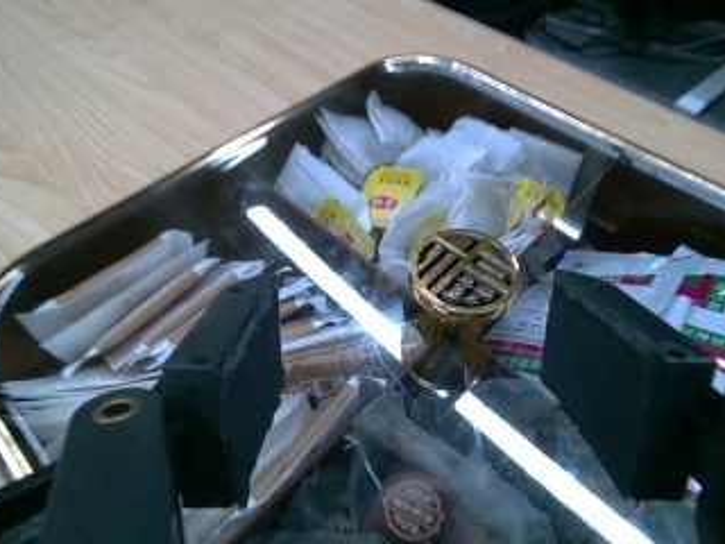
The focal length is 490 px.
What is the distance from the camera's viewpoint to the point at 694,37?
1.668 meters

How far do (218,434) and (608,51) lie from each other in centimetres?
195.3

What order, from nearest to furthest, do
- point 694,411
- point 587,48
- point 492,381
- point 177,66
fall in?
point 694,411 → point 492,381 → point 177,66 → point 587,48

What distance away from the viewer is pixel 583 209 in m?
0.228

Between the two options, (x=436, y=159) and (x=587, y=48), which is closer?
(x=436, y=159)

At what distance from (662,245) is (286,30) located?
33.0cm

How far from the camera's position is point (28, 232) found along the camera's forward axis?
0.889 ft

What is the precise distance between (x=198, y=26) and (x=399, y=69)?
9.31 inches

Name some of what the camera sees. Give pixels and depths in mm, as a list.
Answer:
- round gold knob (465, 273): 151 mm

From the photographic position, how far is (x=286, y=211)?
0.696 ft

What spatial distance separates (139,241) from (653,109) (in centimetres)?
34.3

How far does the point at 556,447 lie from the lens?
0.472 feet

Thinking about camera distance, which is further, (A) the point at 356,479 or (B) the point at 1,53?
(B) the point at 1,53

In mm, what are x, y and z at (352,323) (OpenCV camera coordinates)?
(-3, 18, 175)

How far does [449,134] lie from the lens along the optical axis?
9.97 inches

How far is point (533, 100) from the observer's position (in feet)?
0.801

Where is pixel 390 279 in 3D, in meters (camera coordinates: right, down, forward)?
(0.011, 0.003, 0.182)

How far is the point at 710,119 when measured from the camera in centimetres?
141.6
